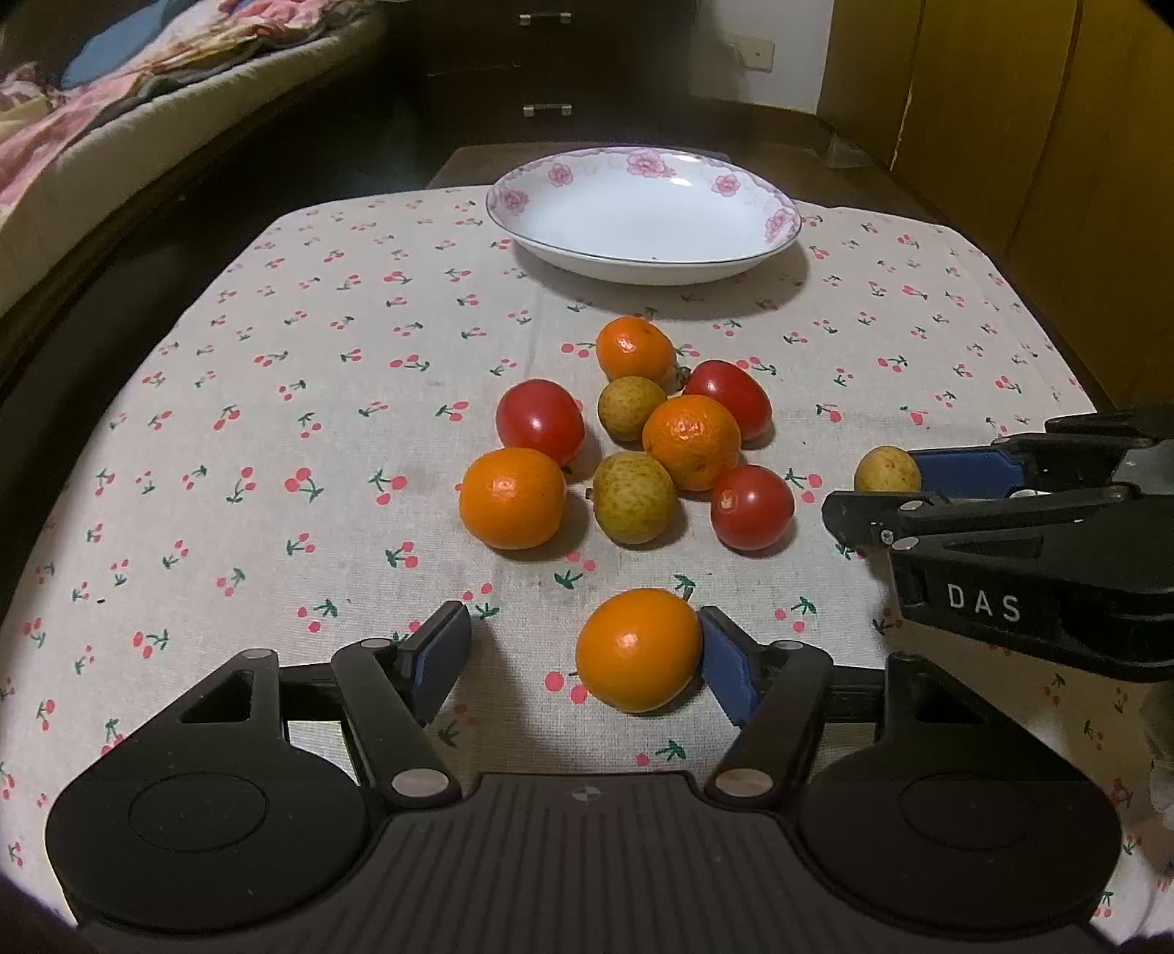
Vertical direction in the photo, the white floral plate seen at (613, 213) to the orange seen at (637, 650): down.
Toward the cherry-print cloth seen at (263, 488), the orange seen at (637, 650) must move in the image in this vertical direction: up.
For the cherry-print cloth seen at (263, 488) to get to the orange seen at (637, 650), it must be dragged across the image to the right.
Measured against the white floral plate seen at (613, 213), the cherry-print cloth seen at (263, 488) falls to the left in the image.
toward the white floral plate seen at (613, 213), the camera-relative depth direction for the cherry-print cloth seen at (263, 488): farther
